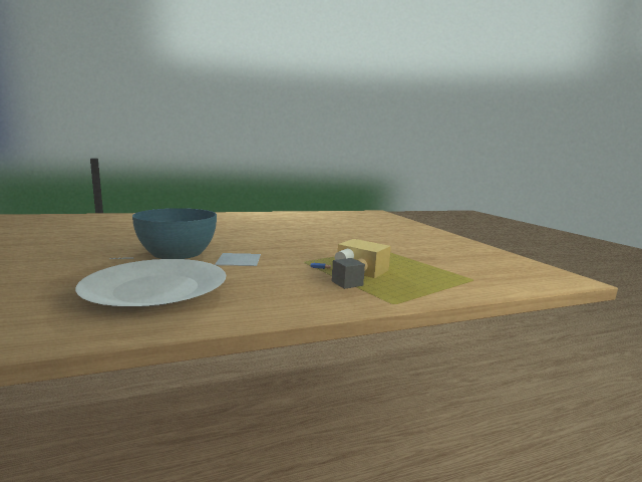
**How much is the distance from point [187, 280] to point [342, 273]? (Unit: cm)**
29.3 cm.

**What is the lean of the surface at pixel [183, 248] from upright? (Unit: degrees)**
29 deg.

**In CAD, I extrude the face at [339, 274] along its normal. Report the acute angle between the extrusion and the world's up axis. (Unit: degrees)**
90 deg.

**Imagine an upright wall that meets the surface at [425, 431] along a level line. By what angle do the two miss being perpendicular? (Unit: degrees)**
0 deg.

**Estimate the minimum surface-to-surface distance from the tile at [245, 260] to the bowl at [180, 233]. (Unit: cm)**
3.9 cm.

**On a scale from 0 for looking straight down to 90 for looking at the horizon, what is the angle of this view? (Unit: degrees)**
76 deg.

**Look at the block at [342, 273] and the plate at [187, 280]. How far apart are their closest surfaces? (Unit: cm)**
20.3 cm.

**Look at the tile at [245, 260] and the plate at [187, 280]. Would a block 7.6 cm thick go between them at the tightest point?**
Nope.

